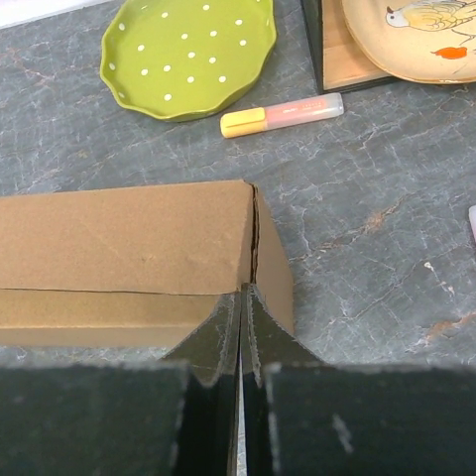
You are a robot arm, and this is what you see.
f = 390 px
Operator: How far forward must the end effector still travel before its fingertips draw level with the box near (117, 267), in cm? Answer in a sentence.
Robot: Ignoring sideways offset, the box near (117, 267) is ahead of the fingertips along the gripper's axis by 1.5 cm.
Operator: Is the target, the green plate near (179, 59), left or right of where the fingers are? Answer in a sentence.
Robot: With respect to the fingers, the green plate near (179, 59) is located on the left.
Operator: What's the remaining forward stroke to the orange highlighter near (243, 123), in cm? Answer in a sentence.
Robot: The forward offset of the orange highlighter near (243, 123) from the gripper's fingertips along the tool axis is 24.3 cm.
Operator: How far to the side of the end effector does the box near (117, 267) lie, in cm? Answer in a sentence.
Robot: The left/right gap between the gripper fingers and the box near (117, 267) measures 5.2 cm to the left.
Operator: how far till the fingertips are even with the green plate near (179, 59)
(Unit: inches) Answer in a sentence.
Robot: The approach-axis offset between the TCP and the green plate near (179, 59) is 13.3 in.
